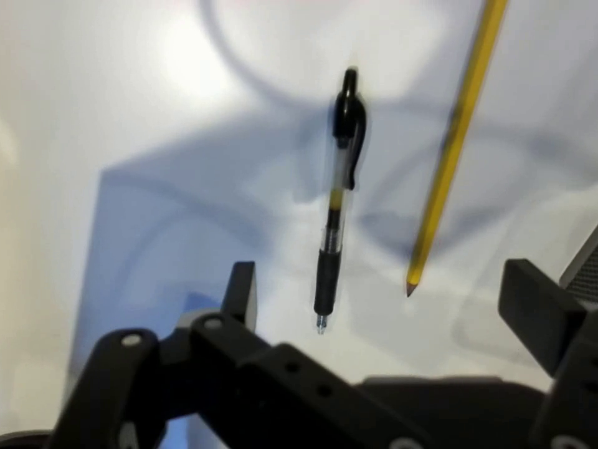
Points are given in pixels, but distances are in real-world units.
Measure the straight-line distance from the point at (347, 183) to the point at (387, 62).
Answer: It comes to 5.7 centimeters.
Please report the distance between the lens and the point at (453, 156).
Answer: It's roughly 21.4 centimeters from the lens.
How far apart, point to point, are the point at (453, 156) and the point at (306, 285)?
Answer: About 10.1 centimeters, straight-line.
What's the depth to the point at (123, 394)?
Answer: The depth is 9.0 centimeters.
How much distance separates the camera from the point at (387, 62)?
Answer: The point at (387, 62) sits about 19.9 centimeters away.
Can you tell how far the point at (306, 285) is from the camera?
Answer: The point at (306, 285) sits about 25.1 centimeters away.
Work out how far the point at (347, 183) is from the camera's viewpoint.
Answer: Roughly 21.9 centimeters from the viewpoint.
Going by depth from the camera, is the point at (441, 330) the nearer one relative to the point at (512, 391)? True or false?
Answer: False
